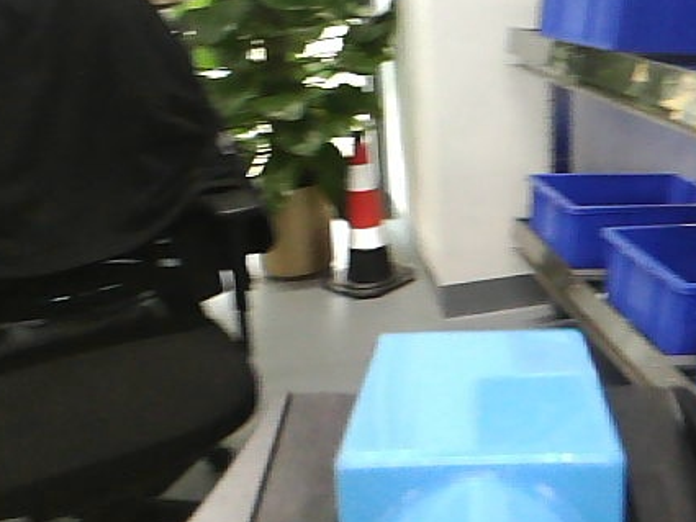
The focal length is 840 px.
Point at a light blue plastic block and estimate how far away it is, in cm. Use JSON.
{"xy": [482, 460], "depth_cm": 8.6}
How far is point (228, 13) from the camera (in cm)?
251.9
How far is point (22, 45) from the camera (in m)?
1.480
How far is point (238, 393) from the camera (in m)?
1.322
